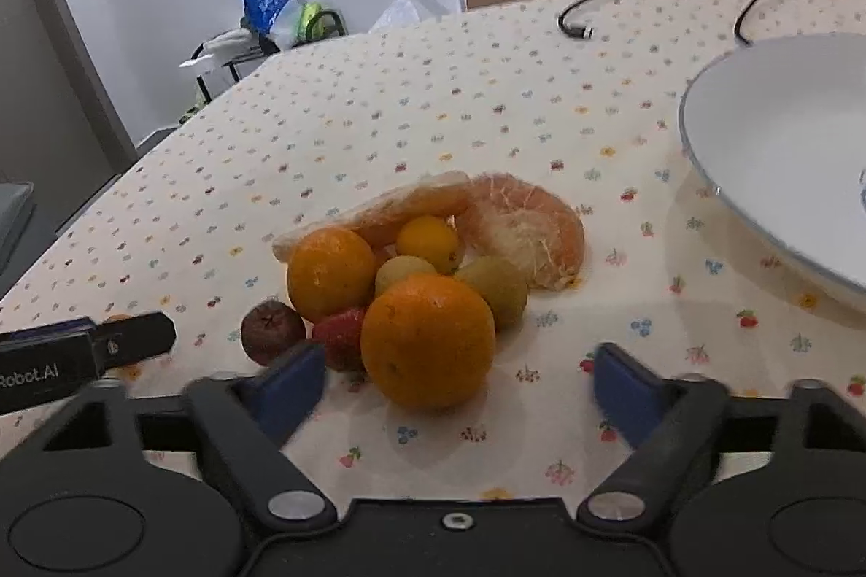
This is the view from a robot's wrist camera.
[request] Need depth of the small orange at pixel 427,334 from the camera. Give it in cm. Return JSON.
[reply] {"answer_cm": 15.1}
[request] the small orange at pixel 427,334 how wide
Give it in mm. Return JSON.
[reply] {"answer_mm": 40}
